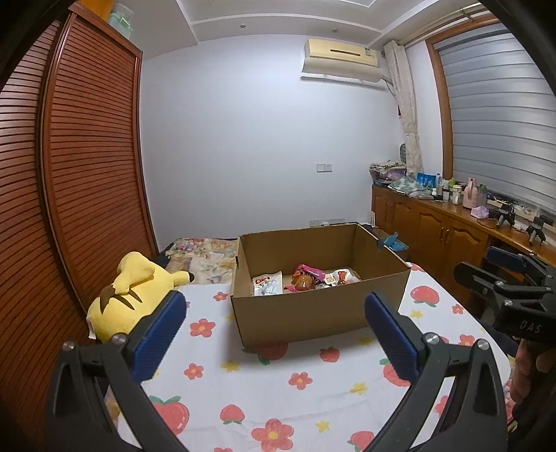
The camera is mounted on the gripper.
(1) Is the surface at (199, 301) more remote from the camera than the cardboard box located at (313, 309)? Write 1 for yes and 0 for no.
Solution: 1
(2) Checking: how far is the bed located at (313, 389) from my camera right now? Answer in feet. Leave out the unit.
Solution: 0.8
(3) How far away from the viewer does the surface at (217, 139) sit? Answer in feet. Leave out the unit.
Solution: 6.4
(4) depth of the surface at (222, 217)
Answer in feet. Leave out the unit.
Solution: 7.3
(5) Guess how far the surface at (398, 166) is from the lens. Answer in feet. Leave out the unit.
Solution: 6.3
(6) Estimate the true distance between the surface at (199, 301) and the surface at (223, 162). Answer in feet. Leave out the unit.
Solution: 6.0
